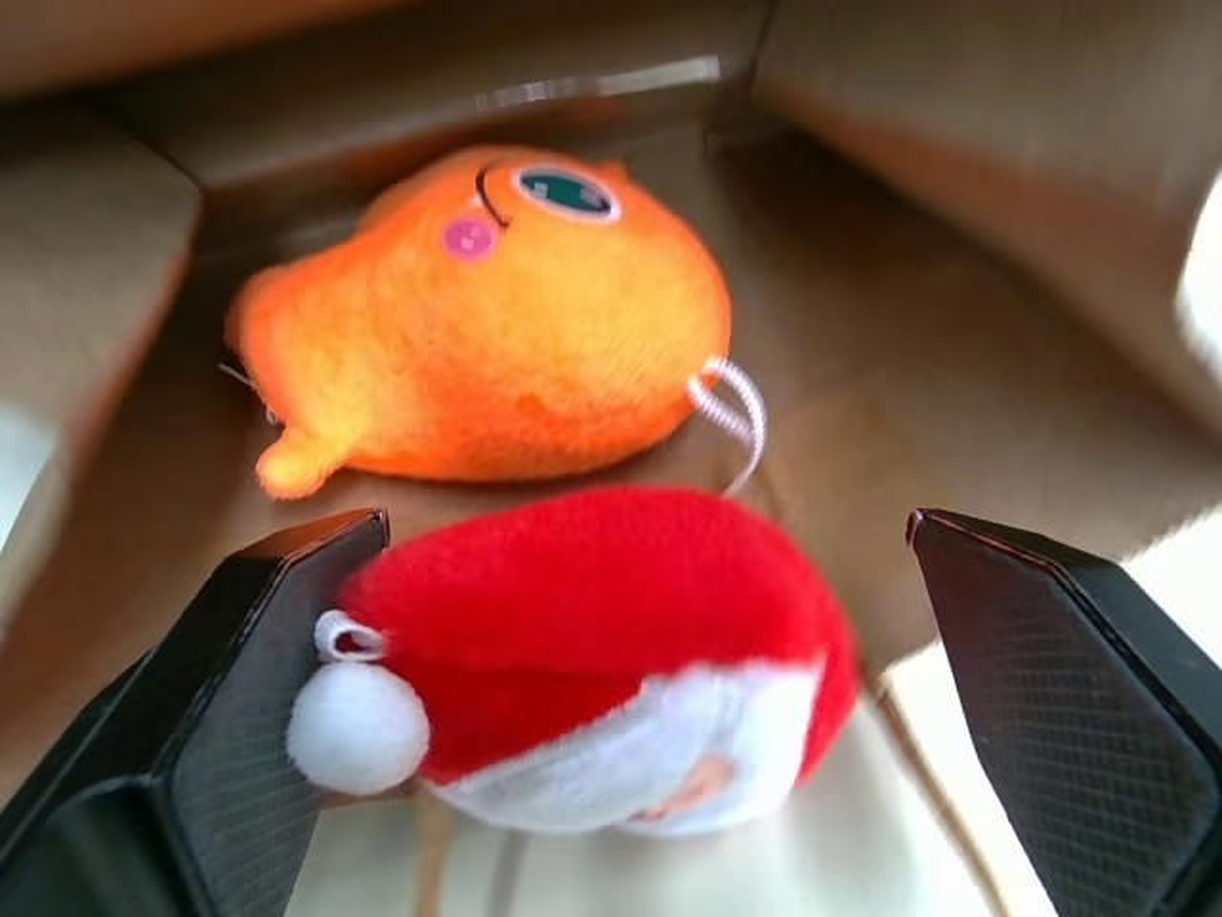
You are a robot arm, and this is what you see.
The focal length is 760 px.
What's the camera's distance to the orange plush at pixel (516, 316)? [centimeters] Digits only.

13.4

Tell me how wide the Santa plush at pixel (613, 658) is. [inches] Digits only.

1.5

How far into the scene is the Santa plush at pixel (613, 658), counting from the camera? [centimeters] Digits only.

8.5

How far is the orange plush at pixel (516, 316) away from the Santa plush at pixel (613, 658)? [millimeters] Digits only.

70

